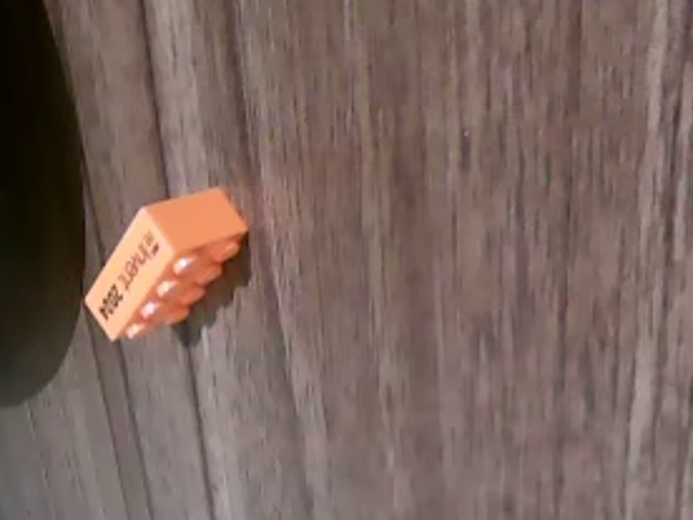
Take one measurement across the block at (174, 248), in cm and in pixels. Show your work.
Physical span ≈ 3.7 cm
Endpoints: (107, 336), (219, 191)
Span in the image = √((219 - 107)² + (336 - 191)²) = 183 px
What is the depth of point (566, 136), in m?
0.12
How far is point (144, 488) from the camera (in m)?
0.23
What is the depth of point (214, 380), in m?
0.20
